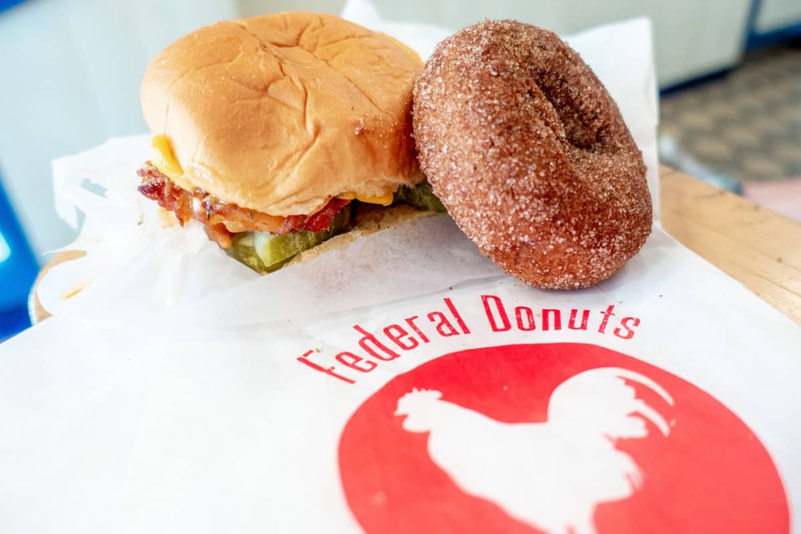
The true width of the sandwich at (x=284, y=135) is 0.095 metres.
The estimated depth of the melted cheese at (x=177, y=172) from the camera is 0.290 metres.
The actual length of the donut at (x=530, y=155) is close to 0.097 metres.
The z-distance from the camera to the donut at (x=530, y=155) is 0.278 metres.
The length of the sandwich filling is about 0.110 metres.
